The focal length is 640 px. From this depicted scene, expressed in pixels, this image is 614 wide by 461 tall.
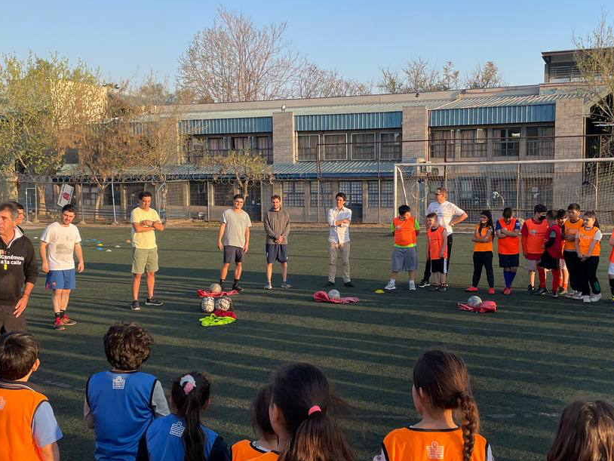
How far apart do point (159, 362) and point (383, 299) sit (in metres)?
5.19

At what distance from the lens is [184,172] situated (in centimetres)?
3951

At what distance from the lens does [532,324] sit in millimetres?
9612

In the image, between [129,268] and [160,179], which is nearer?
[129,268]

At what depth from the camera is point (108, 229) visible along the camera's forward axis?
3136 cm

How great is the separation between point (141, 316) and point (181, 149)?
30624 millimetres

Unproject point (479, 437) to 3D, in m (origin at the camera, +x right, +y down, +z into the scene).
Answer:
(0.71, 0.85, 2.59)

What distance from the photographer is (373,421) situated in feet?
19.1

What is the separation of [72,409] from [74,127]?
111 ft

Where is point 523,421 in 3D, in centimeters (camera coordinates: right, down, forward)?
(197, 173, 571)

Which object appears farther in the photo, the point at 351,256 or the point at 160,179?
the point at 160,179

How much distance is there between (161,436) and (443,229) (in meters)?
10.0

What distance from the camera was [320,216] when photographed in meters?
35.9

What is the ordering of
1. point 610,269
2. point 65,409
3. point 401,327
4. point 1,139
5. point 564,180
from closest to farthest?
point 65,409
point 401,327
point 610,269
point 564,180
point 1,139

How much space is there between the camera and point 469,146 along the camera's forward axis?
36411 mm

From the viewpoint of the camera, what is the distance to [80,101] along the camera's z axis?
126 ft

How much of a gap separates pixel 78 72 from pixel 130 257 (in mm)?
25179

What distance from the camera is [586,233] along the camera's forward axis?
11.1 meters

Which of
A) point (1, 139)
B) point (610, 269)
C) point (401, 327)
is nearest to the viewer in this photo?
point (401, 327)

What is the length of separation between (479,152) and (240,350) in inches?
1193

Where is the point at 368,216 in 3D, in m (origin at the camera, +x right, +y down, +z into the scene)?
(3.45, -0.80, 35.68)

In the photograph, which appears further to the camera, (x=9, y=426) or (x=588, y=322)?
(x=588, y=322)

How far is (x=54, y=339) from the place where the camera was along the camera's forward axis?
30.0 ft
